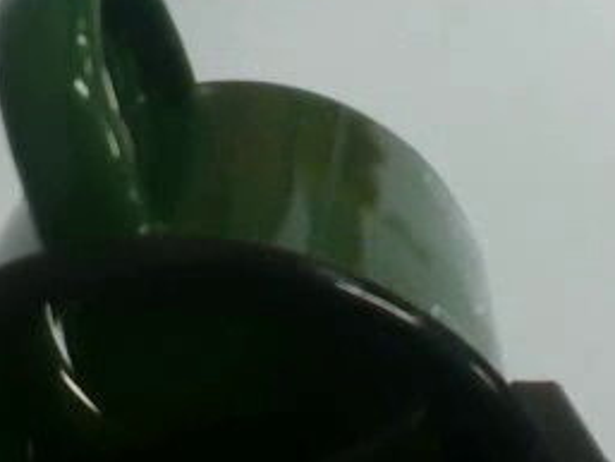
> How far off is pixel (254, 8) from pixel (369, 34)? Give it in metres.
The distance of pixel (369, 34) from pixel (254, 8) is about 0.033 m.
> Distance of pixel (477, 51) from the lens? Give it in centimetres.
The distance from the camera to pixel (477, 51) is 40.3 cm.
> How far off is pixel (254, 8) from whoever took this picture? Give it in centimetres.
The range from the camera to pixel (254, 8) is 39.7 cm.
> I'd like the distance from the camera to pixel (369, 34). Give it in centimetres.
The depth of pixel (369, 34) is 40.0 cm.
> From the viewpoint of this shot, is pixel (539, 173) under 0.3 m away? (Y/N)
N
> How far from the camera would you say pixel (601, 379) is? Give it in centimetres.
Pixel (601, 379) has a depth from the camera of 40.4 cm.
